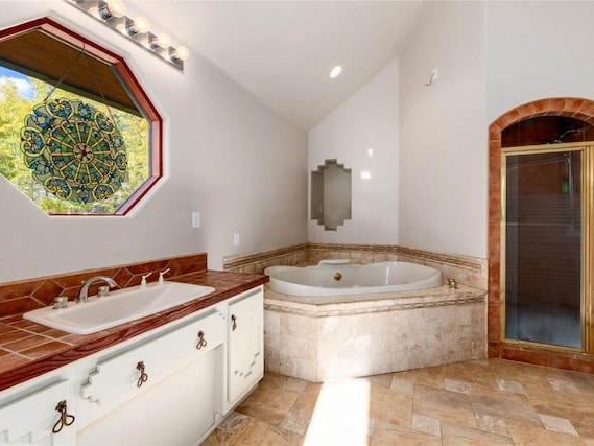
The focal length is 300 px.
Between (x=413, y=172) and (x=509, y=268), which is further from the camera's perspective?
(x=413, y=172)

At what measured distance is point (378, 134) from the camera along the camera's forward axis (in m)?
3.90

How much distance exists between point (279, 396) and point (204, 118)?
2008mm

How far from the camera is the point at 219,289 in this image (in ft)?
5.31

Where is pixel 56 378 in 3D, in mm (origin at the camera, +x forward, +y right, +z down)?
(867, -706, 457)

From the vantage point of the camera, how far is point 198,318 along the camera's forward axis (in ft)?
4.72

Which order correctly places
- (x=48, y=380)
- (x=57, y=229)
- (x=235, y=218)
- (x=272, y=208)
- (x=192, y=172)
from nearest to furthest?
(x=48, y=380), (x=57, y=229), (x=192, y=172), (x=235, y=218), (x=272, y=208)

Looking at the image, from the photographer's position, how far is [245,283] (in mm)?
1790

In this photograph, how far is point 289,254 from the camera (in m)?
3.61

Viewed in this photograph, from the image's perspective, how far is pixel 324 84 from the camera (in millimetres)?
3299

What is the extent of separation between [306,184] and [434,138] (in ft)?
5.44

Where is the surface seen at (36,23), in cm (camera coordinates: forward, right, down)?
(129, -114, -87)

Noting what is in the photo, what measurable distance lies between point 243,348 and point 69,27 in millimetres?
1863

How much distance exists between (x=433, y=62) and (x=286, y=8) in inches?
71.8

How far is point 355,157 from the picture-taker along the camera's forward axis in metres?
4.01

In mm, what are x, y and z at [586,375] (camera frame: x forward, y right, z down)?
(2335, 2165, 1143)

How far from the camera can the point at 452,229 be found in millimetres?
2915

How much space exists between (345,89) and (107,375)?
3.66m

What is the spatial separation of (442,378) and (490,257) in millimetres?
1074

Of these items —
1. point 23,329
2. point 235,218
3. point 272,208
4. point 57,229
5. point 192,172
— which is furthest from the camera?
point 272,208

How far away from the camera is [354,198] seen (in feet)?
13.3

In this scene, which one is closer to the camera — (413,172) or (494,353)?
(494,353)
